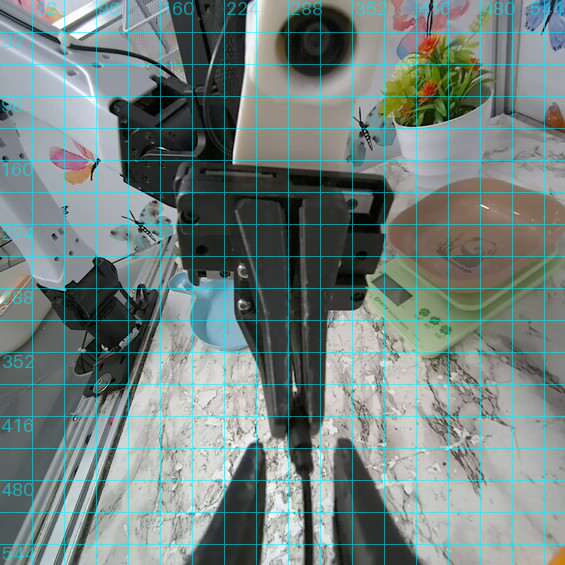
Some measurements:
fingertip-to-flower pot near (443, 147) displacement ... right by 20 centimeters, up by 5 centimeters, forward by 39 centimeters
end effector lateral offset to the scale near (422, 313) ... right by 14 centimeters
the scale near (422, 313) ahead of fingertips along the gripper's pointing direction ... 22 centimeters
